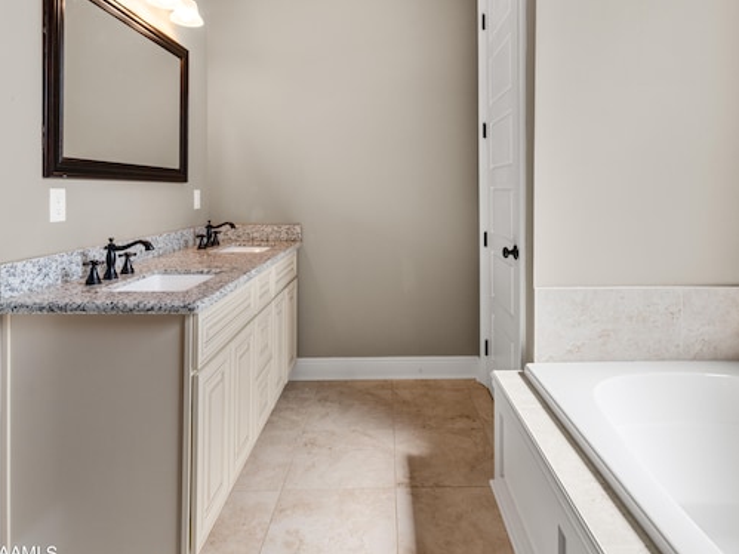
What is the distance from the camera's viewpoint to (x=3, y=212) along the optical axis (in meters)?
1.67

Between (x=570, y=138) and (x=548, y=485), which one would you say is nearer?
(x=548, y=485)

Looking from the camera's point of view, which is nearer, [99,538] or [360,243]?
[99,538]

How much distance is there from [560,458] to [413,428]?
150 centimetres

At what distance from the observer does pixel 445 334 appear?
361 cm

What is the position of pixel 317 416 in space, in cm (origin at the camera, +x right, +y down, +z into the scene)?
(-28, 76, 300)

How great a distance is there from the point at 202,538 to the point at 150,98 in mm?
1982

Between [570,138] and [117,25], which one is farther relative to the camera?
[117,25]

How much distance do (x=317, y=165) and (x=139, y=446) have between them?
2.28 meters

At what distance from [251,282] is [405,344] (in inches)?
60.8

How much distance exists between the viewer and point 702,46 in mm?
1874

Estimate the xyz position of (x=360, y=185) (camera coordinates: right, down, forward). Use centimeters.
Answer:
(-5, -59, 356)

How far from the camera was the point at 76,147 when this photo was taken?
2017 mm

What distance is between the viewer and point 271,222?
11.8 feet

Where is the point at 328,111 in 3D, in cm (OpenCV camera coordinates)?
(-26, -106, 352)

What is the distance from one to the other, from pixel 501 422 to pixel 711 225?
105 cm

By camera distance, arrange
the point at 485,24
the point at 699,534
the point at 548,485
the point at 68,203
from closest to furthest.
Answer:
1. the point at 699,534
2. the point at 548,485
3. the point at 68,203
4. the point at 485,24

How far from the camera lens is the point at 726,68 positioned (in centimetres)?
188

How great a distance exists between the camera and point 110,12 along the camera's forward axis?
2230 millimetres

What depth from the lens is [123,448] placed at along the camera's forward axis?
5.42 feet

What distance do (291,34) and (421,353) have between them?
2218mm

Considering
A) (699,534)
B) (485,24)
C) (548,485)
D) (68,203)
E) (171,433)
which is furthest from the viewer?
(485,24)

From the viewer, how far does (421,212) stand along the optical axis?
357 centimetres
